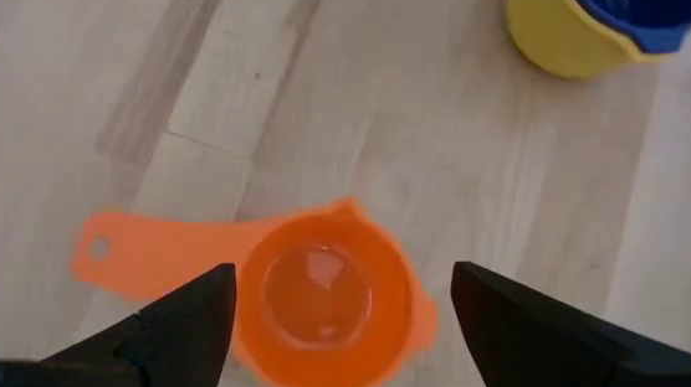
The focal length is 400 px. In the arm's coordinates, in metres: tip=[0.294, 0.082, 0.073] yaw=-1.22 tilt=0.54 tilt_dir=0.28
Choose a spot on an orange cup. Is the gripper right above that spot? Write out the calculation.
Orange cup: at (327, 299)
Spot straight below the gripper: (320, 280)
Error right in the picture ≈ 0.002 m
Error up in the picture ≈ -0.008 m
Picture right, in the arm's axes = (cos(yaw), sin(yaw)) = (cos(-1.22), sin(-1.22)) = (0.344, -0.939)
Picture up, in the arm's axes = (-sin(yaw), cos(yaw)) = (0.939, 0.344)
Move = error right × picture right + error up × picture up = 0.002 × (0.344, -0.939) + (-0.008) × (0.939, 0.344) = (-0.007, -0.005) m
Target = tip + move = (0.294, 0.082) + (-0.007, -0.005) = (0.287, 0.077) m
Distance to move = √((-0.007)² + (-0.005)²) = 0.009 m
Lined up (within 0.02 m)? 0.009 < 0.02, so yes
